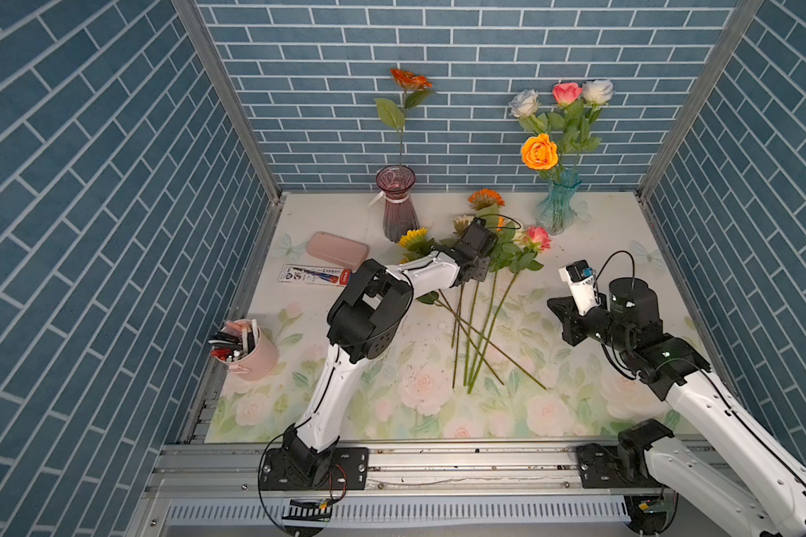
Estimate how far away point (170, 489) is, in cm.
73.2
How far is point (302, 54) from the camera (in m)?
0.928
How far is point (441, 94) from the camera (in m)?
1.001
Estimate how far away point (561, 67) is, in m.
0.951
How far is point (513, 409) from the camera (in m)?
0.826
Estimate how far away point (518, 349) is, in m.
0.915
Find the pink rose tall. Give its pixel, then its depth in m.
(571, 124), 0.970 m
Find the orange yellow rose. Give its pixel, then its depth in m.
(538, 152), 0.827 m
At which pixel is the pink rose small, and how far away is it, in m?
(537, 239), 1.066 m
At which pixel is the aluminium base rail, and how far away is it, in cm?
(414, 491), 73.3 cm
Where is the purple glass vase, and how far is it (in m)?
(397, 180), 1.011 m
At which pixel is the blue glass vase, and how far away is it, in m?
(555, 213), 1.083 m
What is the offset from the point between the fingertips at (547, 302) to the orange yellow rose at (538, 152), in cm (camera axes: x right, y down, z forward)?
-1.2, -31.3, 3.1
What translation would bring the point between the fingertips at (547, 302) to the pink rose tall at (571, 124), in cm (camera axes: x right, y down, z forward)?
10.5, -40.9, 17.4
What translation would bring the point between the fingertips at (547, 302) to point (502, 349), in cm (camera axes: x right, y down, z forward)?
-7.6, 13.3, 11.3
